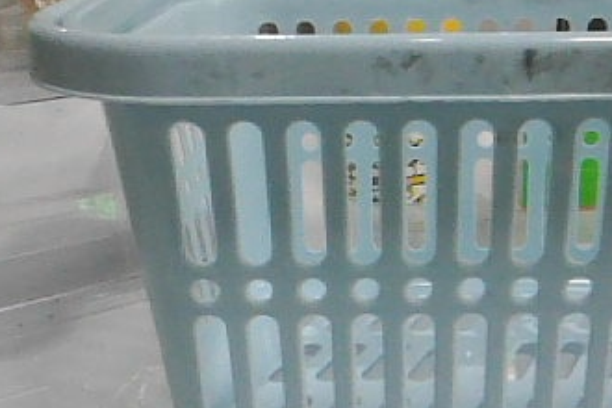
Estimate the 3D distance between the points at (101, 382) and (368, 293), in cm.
18.2
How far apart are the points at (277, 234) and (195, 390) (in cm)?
7.6
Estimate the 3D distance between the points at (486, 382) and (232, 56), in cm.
15.3
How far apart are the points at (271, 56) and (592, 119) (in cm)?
10.4
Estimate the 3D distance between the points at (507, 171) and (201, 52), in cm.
10.5
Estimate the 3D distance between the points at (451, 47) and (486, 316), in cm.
10.5
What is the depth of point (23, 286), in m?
0.533
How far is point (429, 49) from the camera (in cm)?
26.8
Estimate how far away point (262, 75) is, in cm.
27.0
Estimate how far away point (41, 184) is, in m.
0.700
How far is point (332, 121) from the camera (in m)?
0.297
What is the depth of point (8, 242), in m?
0.599
